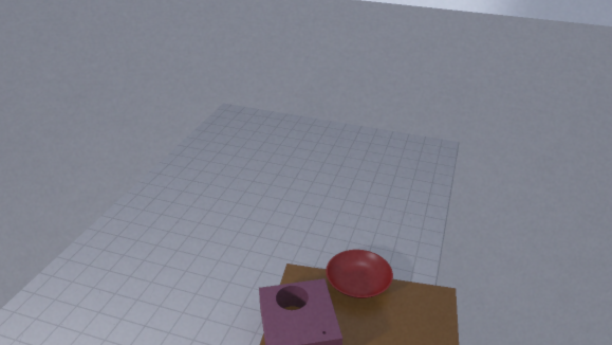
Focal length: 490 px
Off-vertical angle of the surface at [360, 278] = 90 degrees
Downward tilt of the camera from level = 33 degrees
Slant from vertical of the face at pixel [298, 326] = 90 degrees
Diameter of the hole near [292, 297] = 5.4 centimeters
